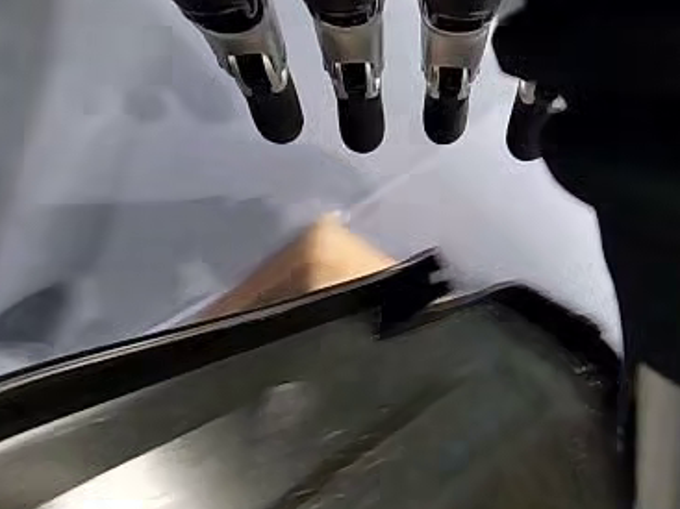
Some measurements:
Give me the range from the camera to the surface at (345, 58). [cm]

16.0 centimetres

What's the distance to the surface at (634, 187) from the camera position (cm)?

5.3 centimetres

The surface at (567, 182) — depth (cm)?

6.1 centimetres

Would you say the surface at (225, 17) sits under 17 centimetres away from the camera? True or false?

True

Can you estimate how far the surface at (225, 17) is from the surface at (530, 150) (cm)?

9.7 centimetres

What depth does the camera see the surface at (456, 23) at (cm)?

13.9 centimetres

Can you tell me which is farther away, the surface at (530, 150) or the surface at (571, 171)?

The surface at (530, 150)

